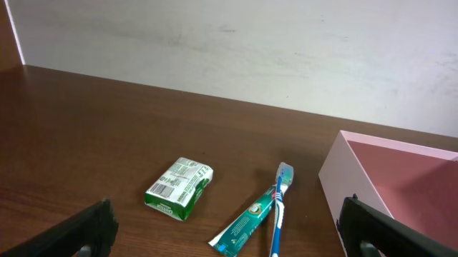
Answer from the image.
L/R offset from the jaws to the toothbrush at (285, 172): Right 0.083 m
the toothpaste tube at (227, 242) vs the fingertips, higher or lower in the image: Lower
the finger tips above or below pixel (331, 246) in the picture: Above
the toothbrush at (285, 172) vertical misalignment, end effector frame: Down 0.137 m
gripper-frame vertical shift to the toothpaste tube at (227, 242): Down 0.154 m
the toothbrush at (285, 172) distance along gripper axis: 0.210 m
